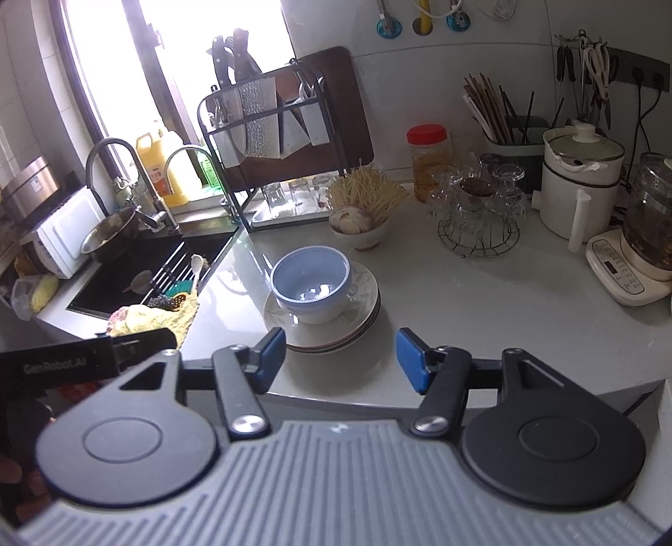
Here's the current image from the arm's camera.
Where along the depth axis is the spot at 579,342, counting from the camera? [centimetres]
33.9 centimetres
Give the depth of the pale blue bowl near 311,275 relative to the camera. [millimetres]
499 millimetres
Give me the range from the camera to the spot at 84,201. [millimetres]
951 millimetres
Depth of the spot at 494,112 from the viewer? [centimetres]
55.3 centimetres
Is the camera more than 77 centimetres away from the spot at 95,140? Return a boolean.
true
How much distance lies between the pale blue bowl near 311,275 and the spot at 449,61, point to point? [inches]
22.2 inches
